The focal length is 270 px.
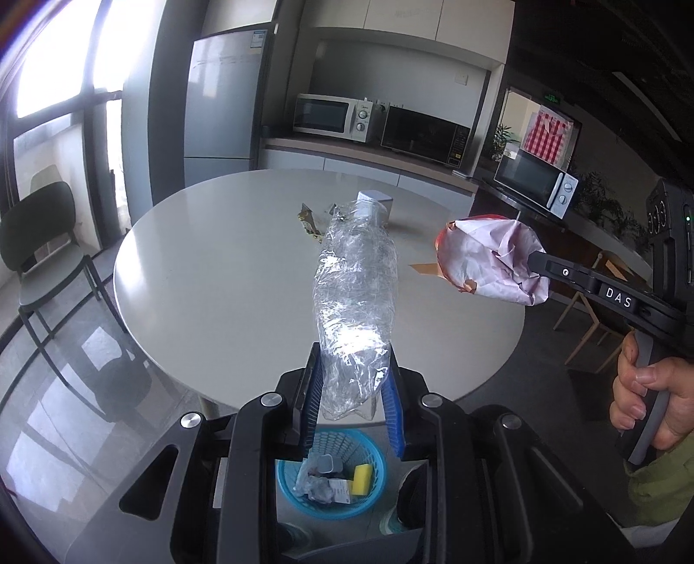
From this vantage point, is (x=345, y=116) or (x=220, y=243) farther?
(x=345, y=116)

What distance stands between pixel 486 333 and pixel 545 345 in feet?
5.196

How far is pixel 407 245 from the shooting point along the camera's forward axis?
0.456 metres

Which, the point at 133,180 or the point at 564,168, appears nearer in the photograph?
the point at 564,168

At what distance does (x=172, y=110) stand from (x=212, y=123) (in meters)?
0.334

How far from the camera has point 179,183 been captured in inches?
53.94

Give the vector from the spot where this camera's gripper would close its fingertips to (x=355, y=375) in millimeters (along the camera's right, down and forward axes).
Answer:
(2, 1, -26)

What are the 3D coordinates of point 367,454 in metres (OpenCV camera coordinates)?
(0.045, 0.459, 0.623)

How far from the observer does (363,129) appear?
4.056ft

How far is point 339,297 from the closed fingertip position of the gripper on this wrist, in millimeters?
30

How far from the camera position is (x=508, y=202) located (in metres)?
1.078

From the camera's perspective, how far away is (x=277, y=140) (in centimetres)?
123.7

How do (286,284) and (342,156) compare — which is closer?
(286,284)

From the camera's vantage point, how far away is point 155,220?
39.5 centimetres

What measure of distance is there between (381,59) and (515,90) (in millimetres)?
1707

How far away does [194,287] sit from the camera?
280mm

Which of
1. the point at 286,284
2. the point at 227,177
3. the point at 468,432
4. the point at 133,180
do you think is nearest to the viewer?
the point at 468,432

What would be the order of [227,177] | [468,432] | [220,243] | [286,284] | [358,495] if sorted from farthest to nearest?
[227,177]
[358,495]
[220,243]
[286,284]
[468,432]

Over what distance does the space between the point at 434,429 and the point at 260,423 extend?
0.052 m

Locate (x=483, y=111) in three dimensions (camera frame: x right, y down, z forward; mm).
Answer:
(785, -1030, 1179)

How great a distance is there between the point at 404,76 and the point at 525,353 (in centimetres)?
187.5

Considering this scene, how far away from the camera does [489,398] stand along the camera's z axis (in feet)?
3.405

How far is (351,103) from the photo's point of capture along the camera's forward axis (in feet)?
3.823

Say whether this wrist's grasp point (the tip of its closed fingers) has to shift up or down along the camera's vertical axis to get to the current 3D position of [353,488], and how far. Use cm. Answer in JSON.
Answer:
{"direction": "down", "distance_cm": 50.2}

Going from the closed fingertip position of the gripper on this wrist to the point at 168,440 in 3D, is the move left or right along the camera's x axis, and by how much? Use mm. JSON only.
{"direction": "left", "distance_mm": 52}

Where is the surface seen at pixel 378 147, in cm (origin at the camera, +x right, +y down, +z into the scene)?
(15.0, -76.4, 132.6)

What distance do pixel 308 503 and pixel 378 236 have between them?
767 millimetres
